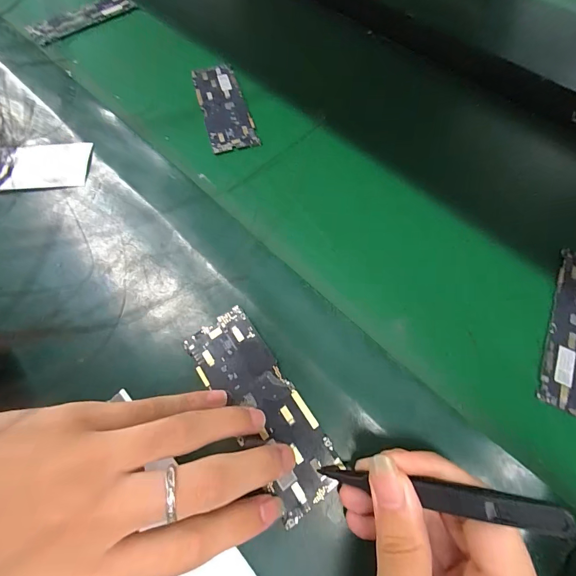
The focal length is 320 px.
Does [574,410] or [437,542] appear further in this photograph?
[574,410]

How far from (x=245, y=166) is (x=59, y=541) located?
0.865 feet

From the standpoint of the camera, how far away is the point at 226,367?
21.6 cm

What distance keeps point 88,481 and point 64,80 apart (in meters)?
0.348

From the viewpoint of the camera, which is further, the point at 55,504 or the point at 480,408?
the point at 480,408

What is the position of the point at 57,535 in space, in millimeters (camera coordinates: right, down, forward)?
(-85, 91, 133)

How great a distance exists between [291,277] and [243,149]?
14.4 centimetres

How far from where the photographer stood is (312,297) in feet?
0.757

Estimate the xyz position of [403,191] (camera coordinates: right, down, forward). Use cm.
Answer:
(10.4, -8.8, 27.6)

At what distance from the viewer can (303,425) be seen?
0.200 m

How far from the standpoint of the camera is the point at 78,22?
282 mm

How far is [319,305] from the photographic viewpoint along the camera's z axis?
0.751 ft

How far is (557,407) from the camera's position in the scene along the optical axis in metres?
0.199

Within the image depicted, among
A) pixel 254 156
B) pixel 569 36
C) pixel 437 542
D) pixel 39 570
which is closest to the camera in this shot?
pixel 39 570

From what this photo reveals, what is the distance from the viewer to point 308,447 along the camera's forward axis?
0.195 meters

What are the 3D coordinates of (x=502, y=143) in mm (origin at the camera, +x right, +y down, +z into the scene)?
(240, -162, 330)

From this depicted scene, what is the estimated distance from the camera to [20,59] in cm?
29.3

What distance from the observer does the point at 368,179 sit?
28.6 centimetres

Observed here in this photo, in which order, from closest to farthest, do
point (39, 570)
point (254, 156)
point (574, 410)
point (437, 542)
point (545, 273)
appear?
1. point (39, 570)
2. point (437, 542)
3. point (574, 410)
4. point (545, 273)
5. point (254, 156)

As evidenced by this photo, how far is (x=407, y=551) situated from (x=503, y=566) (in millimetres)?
34

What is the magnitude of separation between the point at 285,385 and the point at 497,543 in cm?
12.2

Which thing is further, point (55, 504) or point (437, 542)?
point (437, 542)
